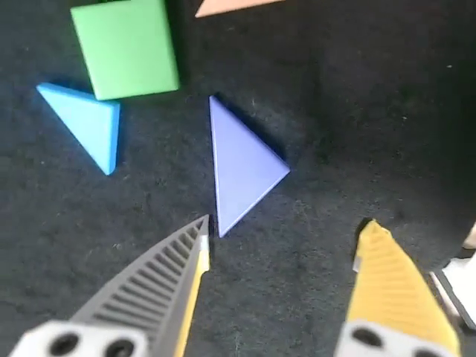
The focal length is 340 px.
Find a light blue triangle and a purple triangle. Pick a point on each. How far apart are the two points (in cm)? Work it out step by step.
Light blue triangle: at (85, 126), depth ≈ 15.4 cm
Purple triangle: at (242, 163), depth ≈ 15.9 cm
Difference across the image ≈ 7.3 cm
Depth difference = 15.9 − 15.4 = 0.5 cm
Distance = √(difference across the image² + depth difference²) = √(7.3² + 0.5²) = 7.3 cm
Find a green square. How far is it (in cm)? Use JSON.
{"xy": [126, 48], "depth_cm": 14.0}
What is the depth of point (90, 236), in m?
0.192
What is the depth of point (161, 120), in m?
0.162
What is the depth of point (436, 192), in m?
0.171
